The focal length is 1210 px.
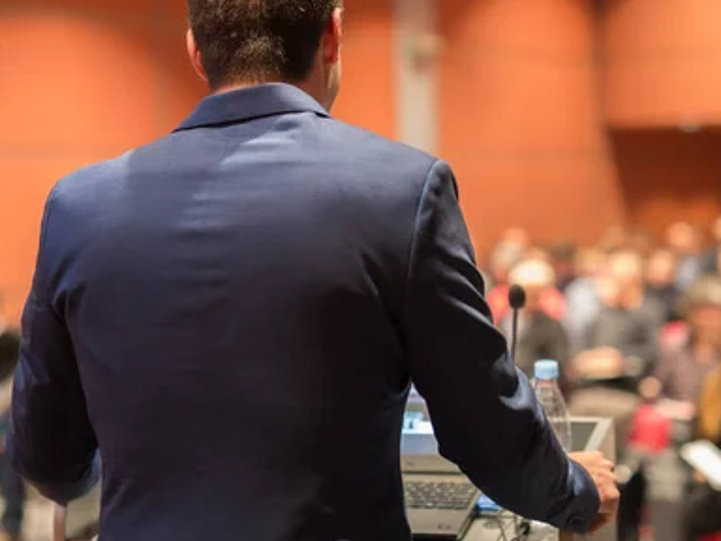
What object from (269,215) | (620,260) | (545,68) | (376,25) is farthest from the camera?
(545,68)

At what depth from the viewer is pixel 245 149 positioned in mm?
1281

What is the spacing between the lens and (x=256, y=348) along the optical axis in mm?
1226

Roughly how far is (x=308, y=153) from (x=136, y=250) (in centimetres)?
21

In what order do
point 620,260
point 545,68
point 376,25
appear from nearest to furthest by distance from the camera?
point 620,260 < point 376,25 < point 545,68

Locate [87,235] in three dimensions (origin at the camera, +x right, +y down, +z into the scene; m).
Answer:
(-0.29, -0.04, 1.30)

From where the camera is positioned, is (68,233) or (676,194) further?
(676,194)

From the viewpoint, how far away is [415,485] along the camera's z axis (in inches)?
75.4

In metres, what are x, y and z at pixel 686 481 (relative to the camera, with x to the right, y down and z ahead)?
(1.24, 0.81, 4.57)

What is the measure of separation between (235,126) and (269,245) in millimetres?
159

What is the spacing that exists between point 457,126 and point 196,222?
33.3 feet

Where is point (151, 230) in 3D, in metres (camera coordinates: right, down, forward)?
(-0.22, -0.04, 1.27)

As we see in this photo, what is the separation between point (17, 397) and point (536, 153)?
11334 mm

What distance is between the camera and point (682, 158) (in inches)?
553

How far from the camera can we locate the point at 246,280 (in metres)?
1.23

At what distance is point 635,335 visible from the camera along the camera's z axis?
7073 mm

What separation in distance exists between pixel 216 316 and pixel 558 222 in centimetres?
1174

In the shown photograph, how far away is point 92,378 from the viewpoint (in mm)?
1315

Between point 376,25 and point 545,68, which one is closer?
point 376,25

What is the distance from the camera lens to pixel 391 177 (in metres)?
1.24

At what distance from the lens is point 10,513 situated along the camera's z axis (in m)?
6.25

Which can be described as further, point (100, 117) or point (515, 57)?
point (515, 57)

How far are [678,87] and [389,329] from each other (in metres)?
12.0
